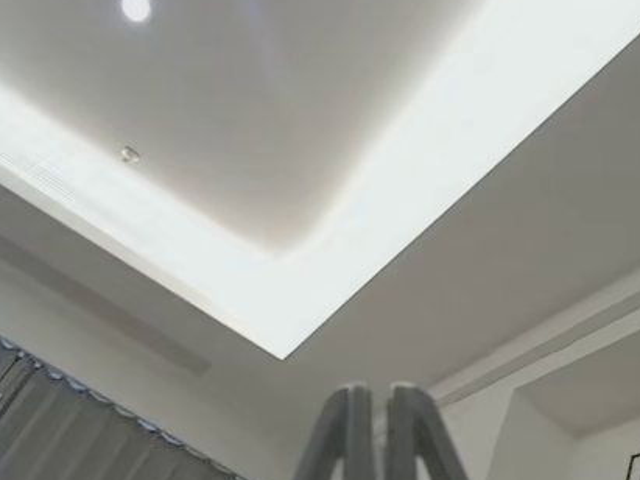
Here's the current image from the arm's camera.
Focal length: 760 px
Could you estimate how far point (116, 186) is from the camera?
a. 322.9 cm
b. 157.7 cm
a
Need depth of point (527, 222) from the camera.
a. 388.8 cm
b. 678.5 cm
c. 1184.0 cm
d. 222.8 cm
d
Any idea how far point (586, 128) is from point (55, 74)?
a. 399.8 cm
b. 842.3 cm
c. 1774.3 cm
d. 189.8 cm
d
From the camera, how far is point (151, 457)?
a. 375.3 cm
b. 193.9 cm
a
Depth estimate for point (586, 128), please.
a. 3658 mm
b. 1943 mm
b
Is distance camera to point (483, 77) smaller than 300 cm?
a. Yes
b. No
a
